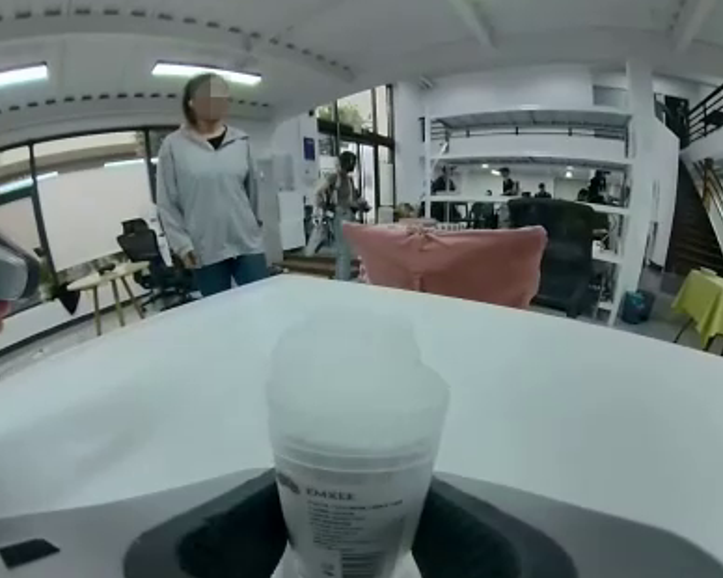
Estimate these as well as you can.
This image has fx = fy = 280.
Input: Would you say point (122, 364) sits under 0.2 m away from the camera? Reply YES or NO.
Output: NO
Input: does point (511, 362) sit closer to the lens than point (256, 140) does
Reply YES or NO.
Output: YES
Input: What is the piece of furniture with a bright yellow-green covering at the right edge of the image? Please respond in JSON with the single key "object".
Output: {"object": "table"}
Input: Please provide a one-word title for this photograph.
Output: Workspace
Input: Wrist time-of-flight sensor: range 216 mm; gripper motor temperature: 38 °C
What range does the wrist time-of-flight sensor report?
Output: It reports 216 mm.
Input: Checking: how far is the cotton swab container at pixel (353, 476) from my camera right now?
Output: About 0.06 m
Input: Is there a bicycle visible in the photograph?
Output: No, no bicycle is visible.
